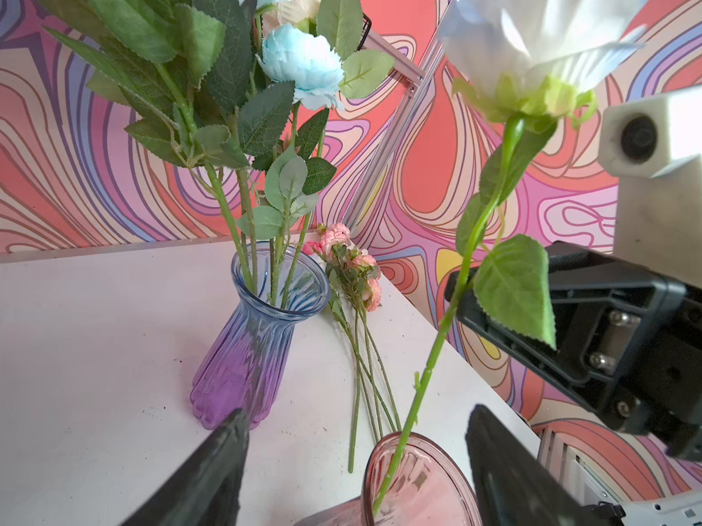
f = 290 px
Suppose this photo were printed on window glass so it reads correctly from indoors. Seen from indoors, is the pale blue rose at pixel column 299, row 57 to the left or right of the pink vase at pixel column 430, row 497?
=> left
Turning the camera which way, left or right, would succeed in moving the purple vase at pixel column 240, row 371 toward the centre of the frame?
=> left
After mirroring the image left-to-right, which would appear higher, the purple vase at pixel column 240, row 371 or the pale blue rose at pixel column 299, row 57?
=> the pale blue rose
